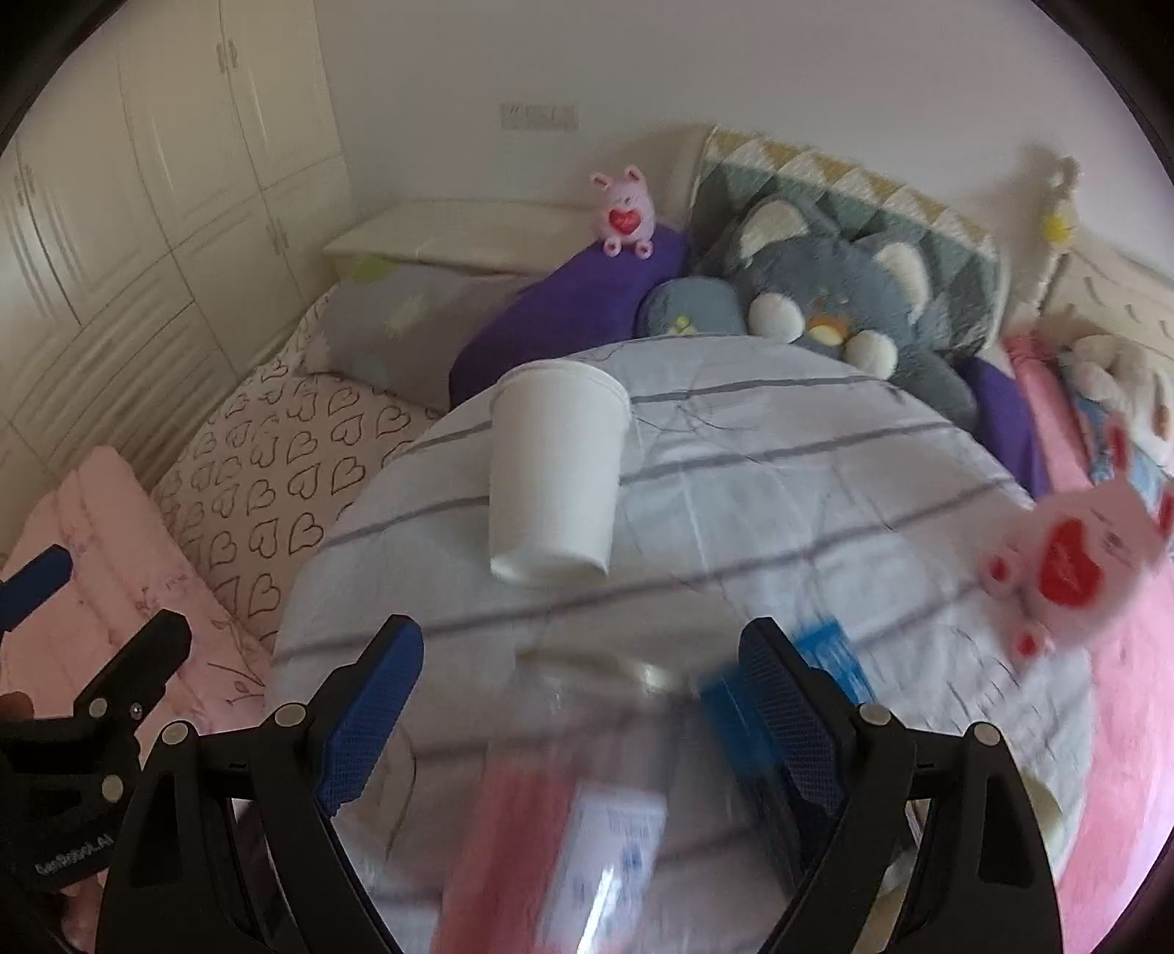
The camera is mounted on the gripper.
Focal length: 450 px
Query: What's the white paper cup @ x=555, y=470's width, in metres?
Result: It's about 0.061m across.
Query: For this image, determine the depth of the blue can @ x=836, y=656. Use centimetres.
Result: The camera is 13.8cm from the blue can @ x=836, y=656.
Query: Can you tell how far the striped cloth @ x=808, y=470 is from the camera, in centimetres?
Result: That's 25.7cm.
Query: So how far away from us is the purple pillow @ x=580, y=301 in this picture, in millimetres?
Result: The depth is 633mm.
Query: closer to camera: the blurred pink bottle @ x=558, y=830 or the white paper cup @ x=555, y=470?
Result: The blurred pink bottle is nearer the lens.
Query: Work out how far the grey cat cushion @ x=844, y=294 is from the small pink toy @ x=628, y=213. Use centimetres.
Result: About 39.7cm.
